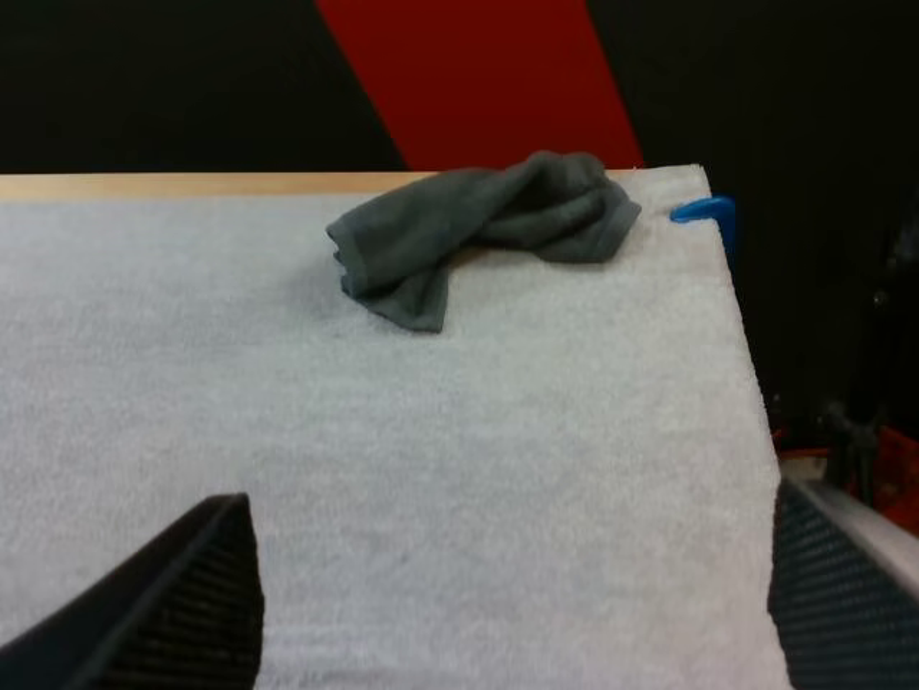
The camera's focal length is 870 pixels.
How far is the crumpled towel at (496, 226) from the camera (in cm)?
72.3
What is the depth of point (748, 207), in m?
1.133
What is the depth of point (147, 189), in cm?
80.9
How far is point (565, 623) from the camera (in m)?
0.461
